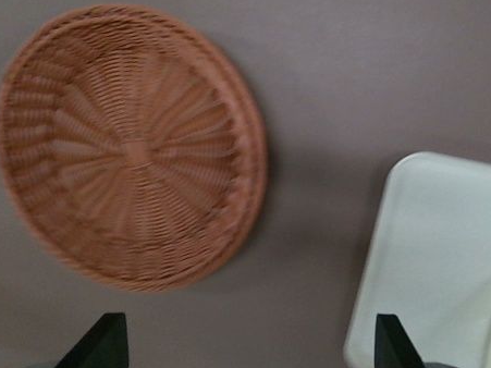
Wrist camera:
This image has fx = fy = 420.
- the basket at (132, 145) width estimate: 28.9cm
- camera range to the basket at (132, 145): 46.7cm
